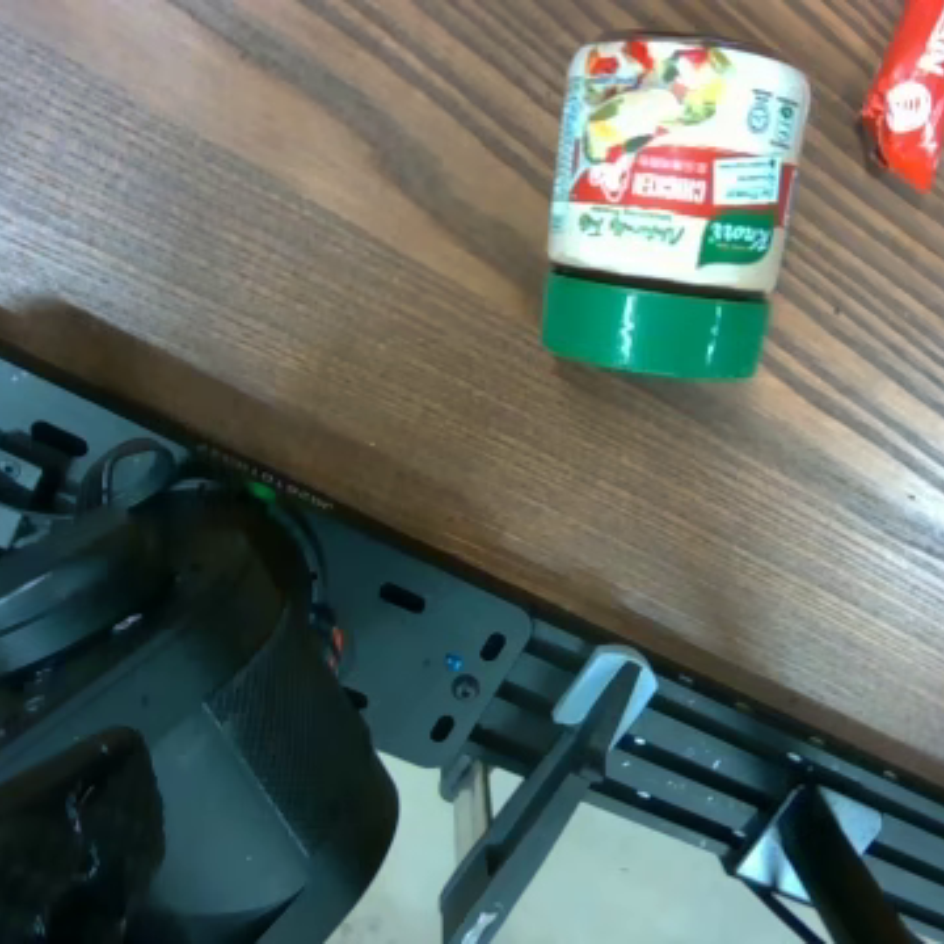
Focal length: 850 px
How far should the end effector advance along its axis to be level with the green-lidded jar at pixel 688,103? 6.2 in
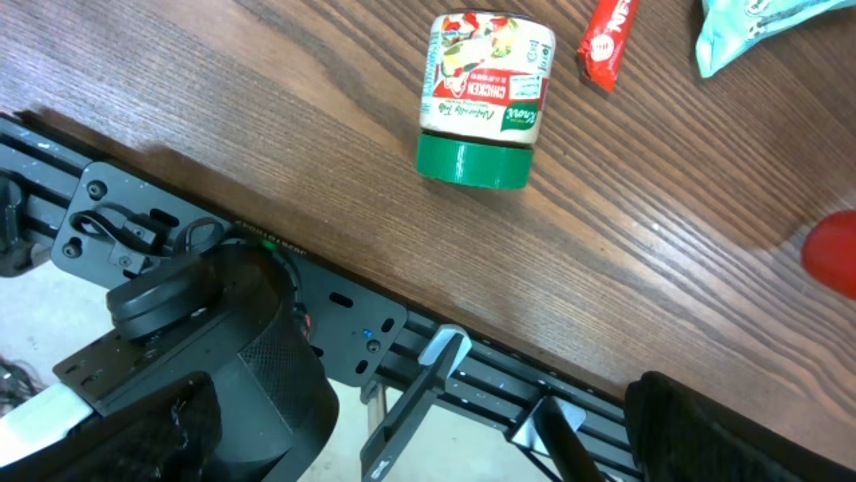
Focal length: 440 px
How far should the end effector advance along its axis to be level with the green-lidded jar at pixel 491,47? 6.1 in
